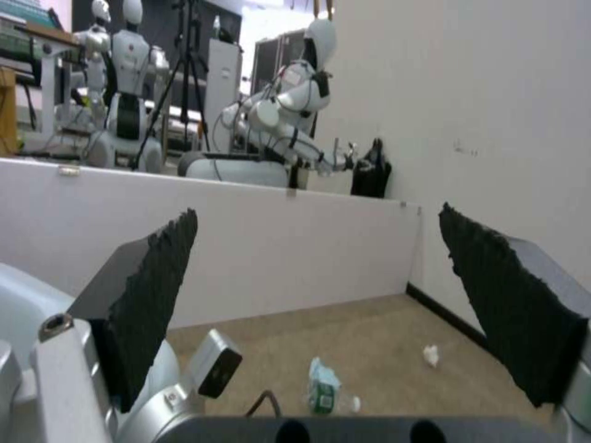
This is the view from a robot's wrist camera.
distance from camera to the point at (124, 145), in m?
~2.58 m
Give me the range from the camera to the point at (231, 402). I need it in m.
~0.87 m
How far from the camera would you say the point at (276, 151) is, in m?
~1.50 m
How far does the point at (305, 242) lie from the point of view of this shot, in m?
~1.28 m
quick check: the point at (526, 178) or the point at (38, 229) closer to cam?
the point at (38, 229)
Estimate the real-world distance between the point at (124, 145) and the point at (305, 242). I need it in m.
~2.07 m
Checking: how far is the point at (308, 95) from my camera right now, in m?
~1.41 m
